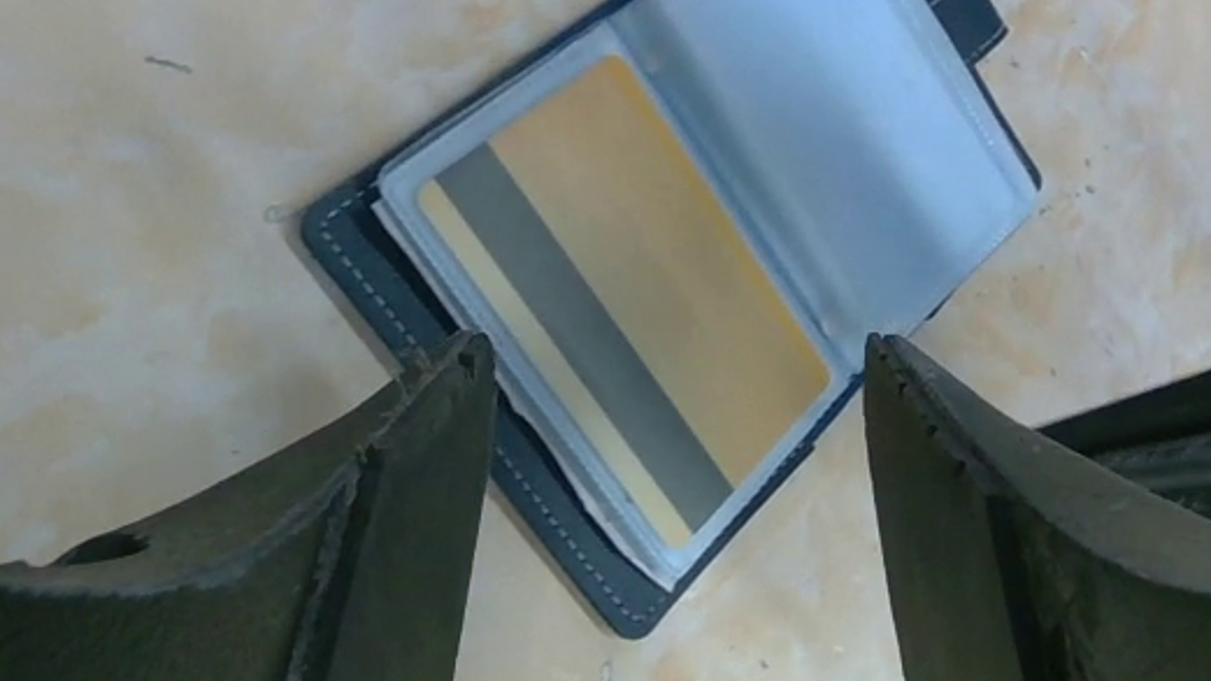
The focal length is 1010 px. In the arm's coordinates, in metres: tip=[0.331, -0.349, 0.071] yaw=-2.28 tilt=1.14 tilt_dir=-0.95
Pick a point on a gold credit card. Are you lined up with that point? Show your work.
Gold credit card: at (640, 289)
Spot straight below the gripper: (570, 378)
Gap right in the picture ~ 0.014 m
Gap up in the picture ~ 0.017 m
Picture right, in the arm's axes = (cos(yaw), sin(yaw)) = (cos(-2.28), sin(-2.28)) = (-0.651, -0.759)
Picture up, in the arm's axes = (-sin(yaw), cos(yaw)) = (0.759, -0.651)
Move = gap right * picture right + gap up * picture up = 0.014 * (-0.651, -0.759) + 0.017 * (0.759, -0.651) = (0.004, -0.022) m
Target = tip + move = (0.331, -0.349) + (0.004, -0.022) = (0.335, -0.371) m
Distance to move = sqrt(0.004**2 + (-0.022)**2) = 0.022 m
Lined up (within 0.02 m)? 0.022 >= 0.02, so no
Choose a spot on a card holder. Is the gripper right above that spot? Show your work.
Card holder: at (849, 115)
Spot straight below the gripper: (570, 378)
Gap right in the picture ~ 0.063 m
Gap up in the picture ~ 0.059 m
Picture right, in the arm's axes = (cos(yaw), sin(yaw)) = (cos(-2.28), sin(-2.28)) = (-0.651, -0.759)
Picture up, in the arm's axes = (-sin(yaw), cos(yaw)) = (0.759, -0.651)
Move = gap right * picture right + gap up * picture up = 0.063 * (-0.651, -0.759) + 0.059 * (0.759, -0.651) = (0.004, -0.086) m
Target = tip + move = (0.331, -0.349) + (0.004, -0.086) = (0.335, -0.435) m
Distance to move = sqrt(0.004**2 + (-0.086)**2) = 0.086 m
Lined up (within 0.02 m)? 0.086 >= 0.02, so no
